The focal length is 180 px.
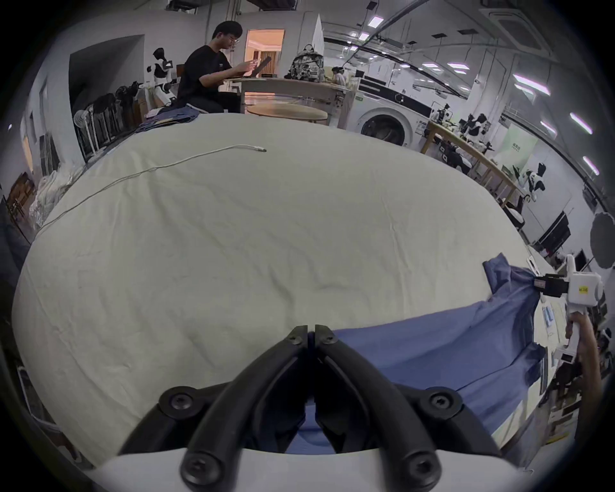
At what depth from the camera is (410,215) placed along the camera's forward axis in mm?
360

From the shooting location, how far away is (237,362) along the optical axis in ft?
0.501

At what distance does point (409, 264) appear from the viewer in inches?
10.79

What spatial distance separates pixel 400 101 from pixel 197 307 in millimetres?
1505

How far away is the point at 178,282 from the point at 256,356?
0.129 m

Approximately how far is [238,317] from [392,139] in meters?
1.544

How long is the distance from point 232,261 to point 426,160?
3.083 ft

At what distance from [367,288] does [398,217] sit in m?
0.191

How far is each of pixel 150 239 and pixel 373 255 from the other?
344mm

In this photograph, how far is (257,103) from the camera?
1.359 meters

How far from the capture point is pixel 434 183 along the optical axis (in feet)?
1.731

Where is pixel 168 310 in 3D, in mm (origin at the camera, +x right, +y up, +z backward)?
(-160, -74, -163)

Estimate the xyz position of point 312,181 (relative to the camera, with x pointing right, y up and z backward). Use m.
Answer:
(0.009, 0.132, -0.359)

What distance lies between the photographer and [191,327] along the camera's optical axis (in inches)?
6.32

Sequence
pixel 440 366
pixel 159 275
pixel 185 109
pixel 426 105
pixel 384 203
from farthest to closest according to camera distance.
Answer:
pixel 426 105, pixel 185 109, pixel 384 203, pixel 159 275, pixel 440 366

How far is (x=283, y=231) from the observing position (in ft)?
0.869

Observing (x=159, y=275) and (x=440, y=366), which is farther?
(x=159, y=275)

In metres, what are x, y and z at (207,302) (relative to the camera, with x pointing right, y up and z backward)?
(-0.114, -0.064, -0.181)

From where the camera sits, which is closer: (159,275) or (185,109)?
(159,275)

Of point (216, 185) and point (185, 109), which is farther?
point (185, 109)

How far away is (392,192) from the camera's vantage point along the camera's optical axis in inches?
15.94

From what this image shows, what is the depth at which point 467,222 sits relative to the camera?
16.62 inches

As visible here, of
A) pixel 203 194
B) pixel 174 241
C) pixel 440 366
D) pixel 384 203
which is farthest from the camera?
pixel 384 203
